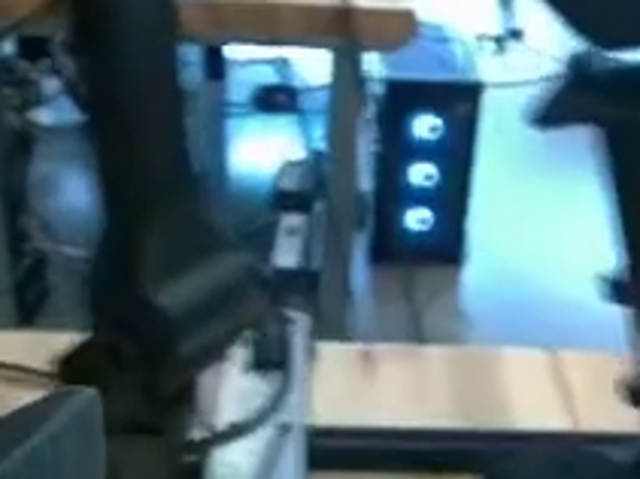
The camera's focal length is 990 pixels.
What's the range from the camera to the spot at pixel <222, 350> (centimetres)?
around 49.9 centimetres
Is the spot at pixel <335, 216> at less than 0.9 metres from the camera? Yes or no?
no
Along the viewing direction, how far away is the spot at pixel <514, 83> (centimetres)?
around 353.8 centimetres
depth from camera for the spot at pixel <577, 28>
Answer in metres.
around 0.293 metres
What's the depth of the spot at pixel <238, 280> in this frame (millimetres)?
around 497 millimetres
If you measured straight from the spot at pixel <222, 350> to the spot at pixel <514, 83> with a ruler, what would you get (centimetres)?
around 319.0 centimetres
